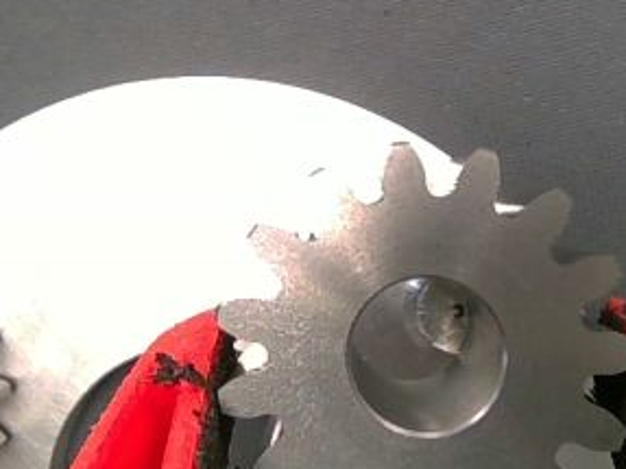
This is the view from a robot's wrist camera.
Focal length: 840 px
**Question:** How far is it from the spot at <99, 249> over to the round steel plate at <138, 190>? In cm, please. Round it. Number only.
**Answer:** 1

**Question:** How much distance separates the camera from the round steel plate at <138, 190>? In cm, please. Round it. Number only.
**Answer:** 14

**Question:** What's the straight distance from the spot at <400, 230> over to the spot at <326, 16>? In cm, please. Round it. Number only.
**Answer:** 7

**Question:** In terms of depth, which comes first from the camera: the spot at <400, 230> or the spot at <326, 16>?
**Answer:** spot at <400, 230>

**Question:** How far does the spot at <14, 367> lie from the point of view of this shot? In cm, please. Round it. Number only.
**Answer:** 14

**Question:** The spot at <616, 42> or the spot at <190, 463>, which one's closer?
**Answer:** spot at <190, 463>

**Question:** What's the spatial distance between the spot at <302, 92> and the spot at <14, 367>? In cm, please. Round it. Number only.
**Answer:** 7

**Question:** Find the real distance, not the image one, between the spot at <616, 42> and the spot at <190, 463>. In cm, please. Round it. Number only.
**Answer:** 10

